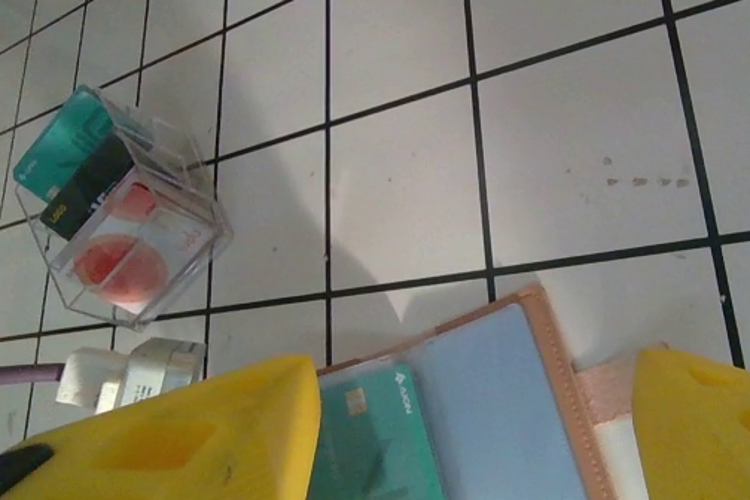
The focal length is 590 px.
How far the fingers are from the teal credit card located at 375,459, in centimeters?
Looks like 20.4 centimeters.
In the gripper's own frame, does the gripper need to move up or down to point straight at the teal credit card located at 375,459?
You'd move down.
